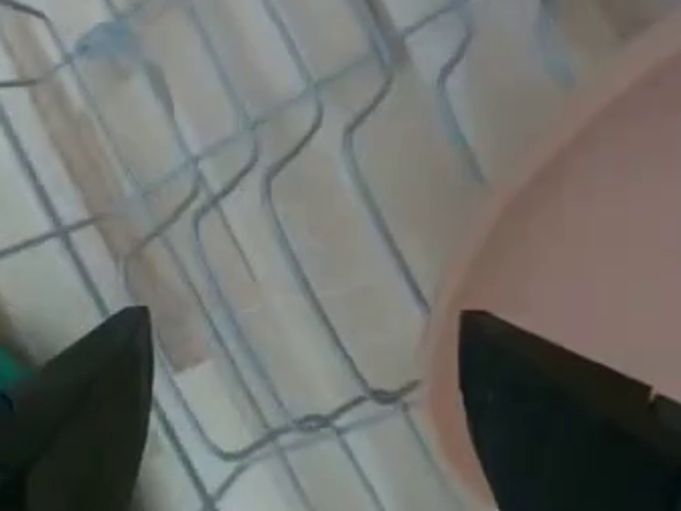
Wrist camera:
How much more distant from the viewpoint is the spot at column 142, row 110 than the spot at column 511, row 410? 0.173 m
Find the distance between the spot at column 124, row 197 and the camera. 0.276 m
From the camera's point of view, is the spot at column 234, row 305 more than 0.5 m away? no
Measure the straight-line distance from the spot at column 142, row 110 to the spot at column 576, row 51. 0.165 m
